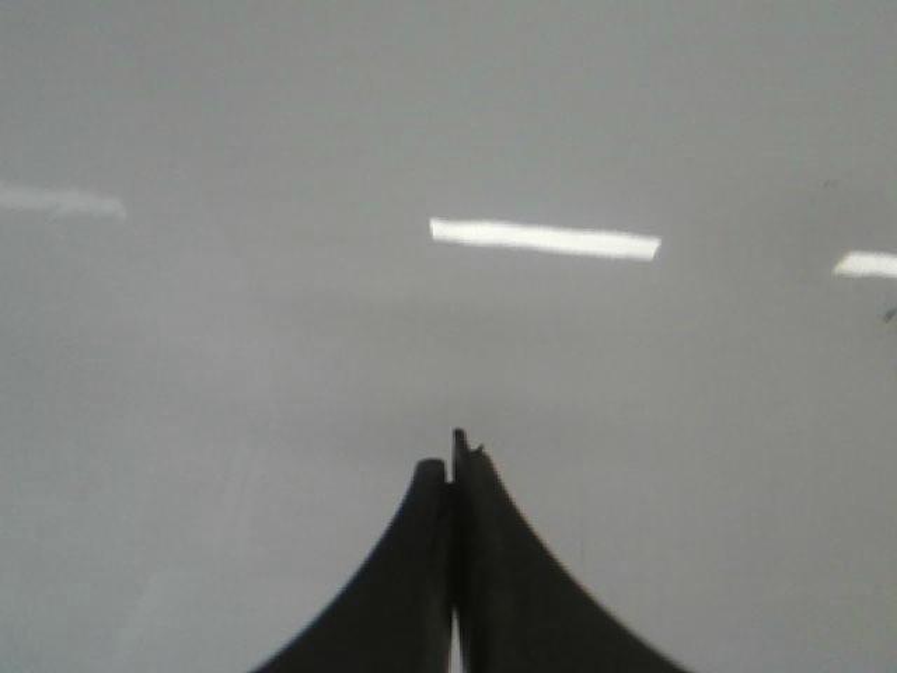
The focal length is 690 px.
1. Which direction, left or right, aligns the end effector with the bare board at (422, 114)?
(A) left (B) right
A
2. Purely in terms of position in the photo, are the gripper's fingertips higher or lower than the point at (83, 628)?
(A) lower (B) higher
B
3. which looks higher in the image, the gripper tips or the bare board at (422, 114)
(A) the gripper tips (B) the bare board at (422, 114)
B
